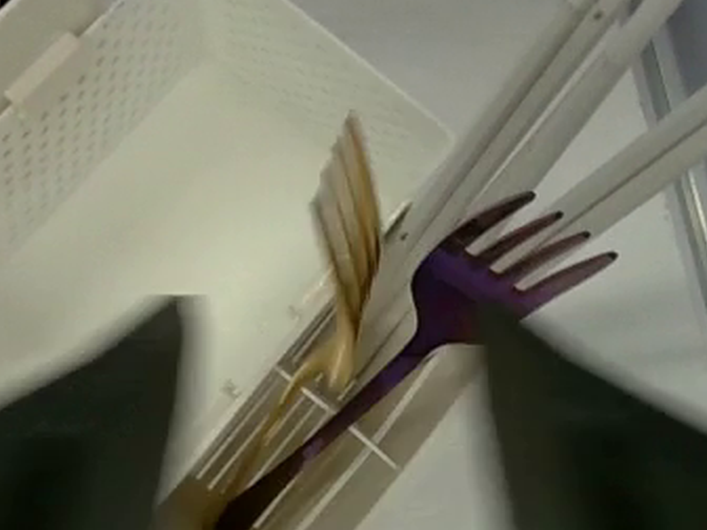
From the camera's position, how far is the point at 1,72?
0.800 ft

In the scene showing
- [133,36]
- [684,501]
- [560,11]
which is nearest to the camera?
[684,501]

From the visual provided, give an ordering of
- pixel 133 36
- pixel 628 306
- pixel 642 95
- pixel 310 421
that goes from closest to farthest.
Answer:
pixel 310 421 → pixel 133 36 → pixel 628 306 → pixel 642 95

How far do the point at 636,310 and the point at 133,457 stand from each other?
31.4 cm

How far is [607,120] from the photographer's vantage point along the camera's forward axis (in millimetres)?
394

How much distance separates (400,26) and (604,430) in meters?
0.330

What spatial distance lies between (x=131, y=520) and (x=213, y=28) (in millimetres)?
268

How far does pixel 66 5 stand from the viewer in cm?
24.9

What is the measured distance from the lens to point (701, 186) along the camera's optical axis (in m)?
0.413

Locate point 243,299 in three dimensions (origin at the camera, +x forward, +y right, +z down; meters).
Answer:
(0.353, -0.047, 0.014)

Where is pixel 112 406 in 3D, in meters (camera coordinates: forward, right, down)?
(0.096, -0.028, 0.016)

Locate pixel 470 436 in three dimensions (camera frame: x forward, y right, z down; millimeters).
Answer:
(359, 49, 72)

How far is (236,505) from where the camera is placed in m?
0.235

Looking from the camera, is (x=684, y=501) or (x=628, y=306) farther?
(x=628, y=306)

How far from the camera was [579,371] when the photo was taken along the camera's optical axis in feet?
0.345

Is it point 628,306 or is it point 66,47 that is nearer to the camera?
point 66,47

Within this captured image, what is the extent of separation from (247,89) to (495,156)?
204mm

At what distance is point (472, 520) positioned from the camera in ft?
1.159

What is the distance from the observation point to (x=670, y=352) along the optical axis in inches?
14.88

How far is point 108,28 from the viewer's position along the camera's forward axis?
0.896 feet

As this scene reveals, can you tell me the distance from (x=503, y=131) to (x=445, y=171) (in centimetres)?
2.0

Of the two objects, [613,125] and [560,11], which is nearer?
[560,11]
